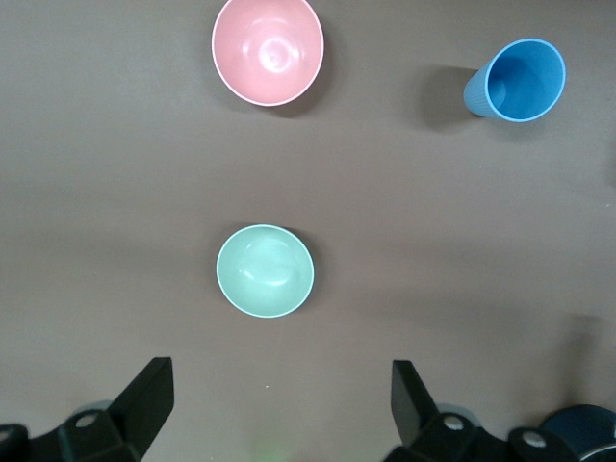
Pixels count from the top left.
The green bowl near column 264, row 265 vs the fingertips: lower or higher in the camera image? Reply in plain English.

In the camera image, the green bowl near column 264, row 265 appears higher than the fingertips.

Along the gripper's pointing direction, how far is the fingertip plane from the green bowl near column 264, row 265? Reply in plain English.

It's 0.403 m.

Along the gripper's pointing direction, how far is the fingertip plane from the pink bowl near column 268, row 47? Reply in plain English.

It's 0.359 m.

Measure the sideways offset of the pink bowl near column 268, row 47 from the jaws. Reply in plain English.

About 0.042 m left, I think.

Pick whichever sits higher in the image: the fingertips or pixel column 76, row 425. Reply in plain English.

In the image, the fingertips appear higher than pixel column 76, row 425.

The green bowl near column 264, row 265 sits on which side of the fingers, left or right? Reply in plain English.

Easy: left.

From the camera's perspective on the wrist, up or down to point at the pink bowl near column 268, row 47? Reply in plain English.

Up.

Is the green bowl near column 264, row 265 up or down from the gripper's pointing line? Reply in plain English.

Shift down.

